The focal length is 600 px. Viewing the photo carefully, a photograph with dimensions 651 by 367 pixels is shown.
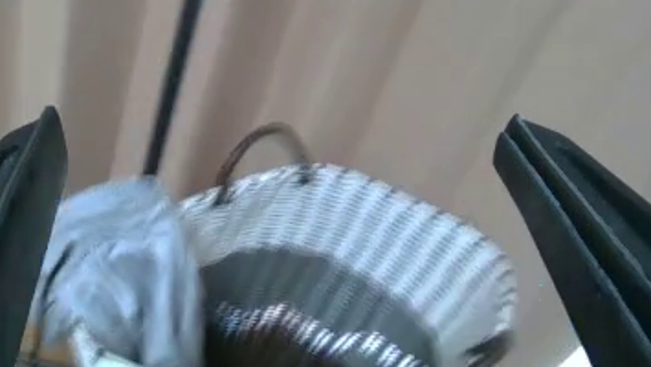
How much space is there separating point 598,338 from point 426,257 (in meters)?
0.699

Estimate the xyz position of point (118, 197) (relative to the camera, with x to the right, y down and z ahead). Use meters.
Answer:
(-0.184, 0.012, 0.512)

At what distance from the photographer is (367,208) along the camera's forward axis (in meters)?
0.829

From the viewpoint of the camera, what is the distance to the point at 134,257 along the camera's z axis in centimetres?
52.4

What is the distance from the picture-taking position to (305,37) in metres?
0.874

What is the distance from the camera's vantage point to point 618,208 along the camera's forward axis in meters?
0.160

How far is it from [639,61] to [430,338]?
19.54 inches

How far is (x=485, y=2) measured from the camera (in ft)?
2.796

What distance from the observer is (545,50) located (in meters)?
0.897

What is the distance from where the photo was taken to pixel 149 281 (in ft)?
1.744

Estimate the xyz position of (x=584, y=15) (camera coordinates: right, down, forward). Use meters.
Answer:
(0.353, -0.233, 0.867)

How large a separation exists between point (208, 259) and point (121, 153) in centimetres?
35.6

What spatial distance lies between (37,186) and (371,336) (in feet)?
2.568

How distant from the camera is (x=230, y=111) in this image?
0.947 meters

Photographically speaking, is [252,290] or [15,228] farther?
[252,290]

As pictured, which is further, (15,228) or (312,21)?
(312,21)

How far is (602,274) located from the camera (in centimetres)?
14.9

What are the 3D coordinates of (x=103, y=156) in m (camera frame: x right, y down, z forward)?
(-0.395, -0.047, 1.018)

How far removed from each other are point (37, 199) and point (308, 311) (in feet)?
2.598

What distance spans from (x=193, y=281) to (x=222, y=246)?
19.9 centimetres
